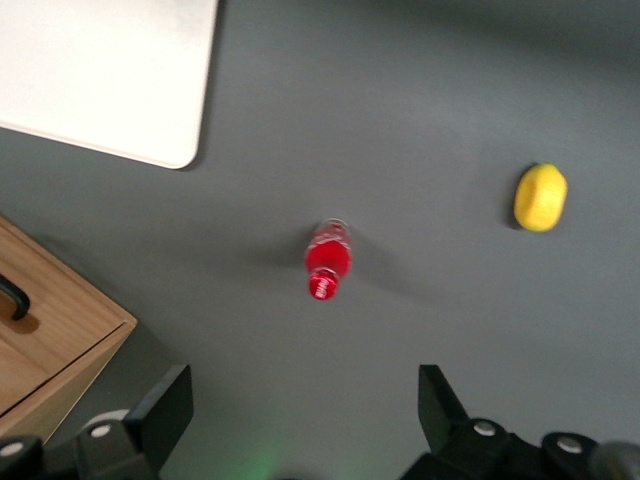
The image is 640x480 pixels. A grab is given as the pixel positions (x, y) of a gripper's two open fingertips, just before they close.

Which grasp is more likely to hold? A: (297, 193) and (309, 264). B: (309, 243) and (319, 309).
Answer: B

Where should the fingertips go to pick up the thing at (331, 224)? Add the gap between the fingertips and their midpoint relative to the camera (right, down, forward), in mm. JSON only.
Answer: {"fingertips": [[302, 265], [350, 276]], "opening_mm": 50, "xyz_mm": [1, 31, 395]}

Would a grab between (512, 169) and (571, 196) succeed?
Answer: Yes

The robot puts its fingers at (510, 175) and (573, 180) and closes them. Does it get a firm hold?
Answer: Yes

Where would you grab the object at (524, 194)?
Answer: [[525, 231], [532, 162]]

